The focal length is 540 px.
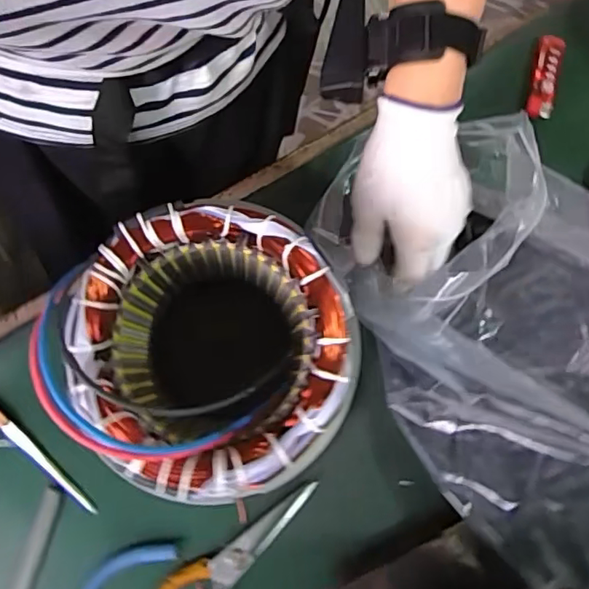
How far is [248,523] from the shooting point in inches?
16.81

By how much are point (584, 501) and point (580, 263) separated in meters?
0.15

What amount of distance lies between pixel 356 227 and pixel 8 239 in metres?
1.19

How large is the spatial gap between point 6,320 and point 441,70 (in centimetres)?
38.2

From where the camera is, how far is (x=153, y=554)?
419 millimetres

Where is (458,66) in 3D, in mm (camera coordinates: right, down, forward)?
(99, -141, 314)

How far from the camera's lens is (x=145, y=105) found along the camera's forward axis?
1.152ft

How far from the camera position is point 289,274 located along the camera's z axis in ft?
0.99

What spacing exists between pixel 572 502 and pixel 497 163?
0.25 meters

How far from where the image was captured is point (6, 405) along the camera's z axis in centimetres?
42.1

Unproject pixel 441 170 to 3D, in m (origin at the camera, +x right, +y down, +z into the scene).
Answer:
(0.092, -0.083, 0.340)

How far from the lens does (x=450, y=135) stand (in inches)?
13.39

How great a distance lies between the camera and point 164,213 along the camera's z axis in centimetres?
27.3

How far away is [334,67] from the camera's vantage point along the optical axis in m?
0.34

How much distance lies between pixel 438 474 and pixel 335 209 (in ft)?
0.68

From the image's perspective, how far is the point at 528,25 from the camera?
0.50 meters

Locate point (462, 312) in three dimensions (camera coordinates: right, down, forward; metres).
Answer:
(0.113, 0.006, 0.385)

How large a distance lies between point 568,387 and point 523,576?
0.405 feet
